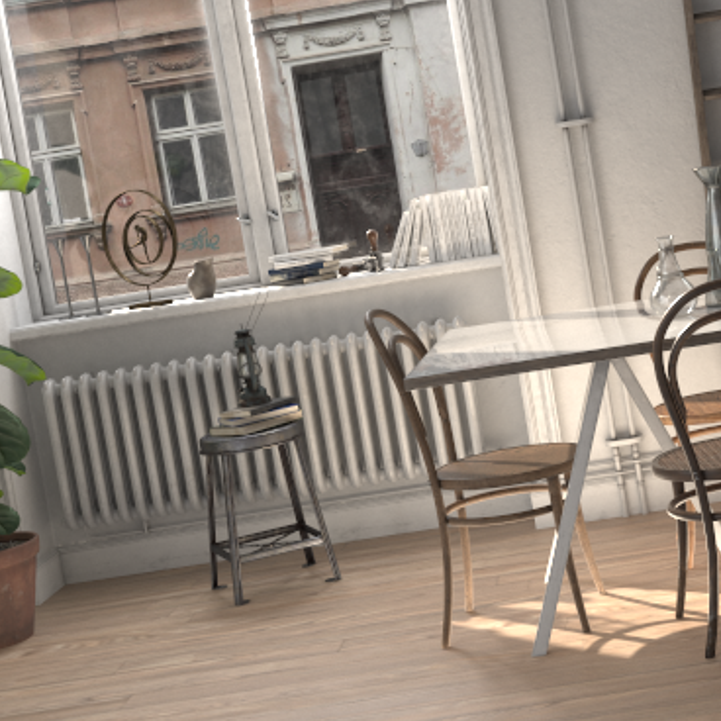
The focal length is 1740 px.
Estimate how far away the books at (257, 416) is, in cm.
575.7
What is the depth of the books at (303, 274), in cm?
627.1
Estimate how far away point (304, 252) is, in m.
6.263
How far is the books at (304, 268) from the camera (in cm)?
626.8
